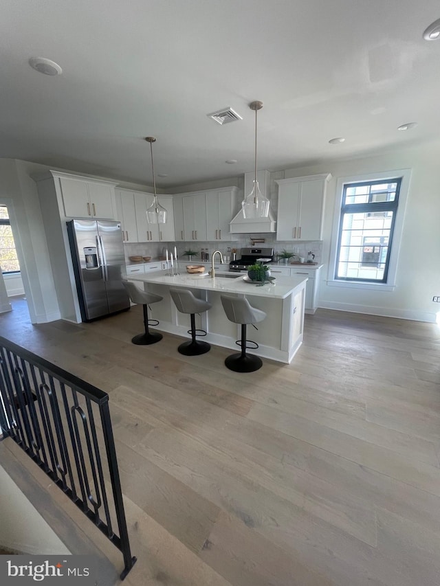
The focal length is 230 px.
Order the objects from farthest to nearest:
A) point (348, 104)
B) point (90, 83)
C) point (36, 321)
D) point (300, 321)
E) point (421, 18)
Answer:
1. point (36, 321)
2. point (300, 321)
3. point (348, 104)
4. point (90, 83)
5. point (421, 18)

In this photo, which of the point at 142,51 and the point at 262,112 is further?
the point at 262,112

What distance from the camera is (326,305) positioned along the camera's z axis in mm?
4910

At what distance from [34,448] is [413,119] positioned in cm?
488

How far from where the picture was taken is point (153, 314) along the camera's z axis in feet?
13.0

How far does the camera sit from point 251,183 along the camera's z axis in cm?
483

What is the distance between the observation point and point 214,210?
5484 millimetres

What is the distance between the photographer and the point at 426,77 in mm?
1952

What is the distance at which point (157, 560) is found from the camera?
3.76 ft

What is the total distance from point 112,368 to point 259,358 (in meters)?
1.79

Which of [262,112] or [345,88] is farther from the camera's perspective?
[262,112]

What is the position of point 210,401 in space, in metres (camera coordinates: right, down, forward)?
(-0.09, 1.03, 2.23)

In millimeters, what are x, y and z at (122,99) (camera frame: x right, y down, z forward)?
(-911, -1802, 2180)

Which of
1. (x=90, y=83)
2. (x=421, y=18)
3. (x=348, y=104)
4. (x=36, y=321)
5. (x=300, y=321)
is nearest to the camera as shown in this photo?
(x=421, y=18)

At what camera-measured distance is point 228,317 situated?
8.66ft

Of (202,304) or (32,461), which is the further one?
(202,304)

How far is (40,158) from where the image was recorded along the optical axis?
3.72 meters

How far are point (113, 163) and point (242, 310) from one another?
11.7 ft

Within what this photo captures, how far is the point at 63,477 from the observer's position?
4.36 ft

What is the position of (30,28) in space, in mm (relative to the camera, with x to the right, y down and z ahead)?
(-1153, -1612, 1428)

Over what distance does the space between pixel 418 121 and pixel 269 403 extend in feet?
12.0

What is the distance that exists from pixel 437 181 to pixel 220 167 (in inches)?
140

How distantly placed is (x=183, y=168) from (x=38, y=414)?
4312 millimetres
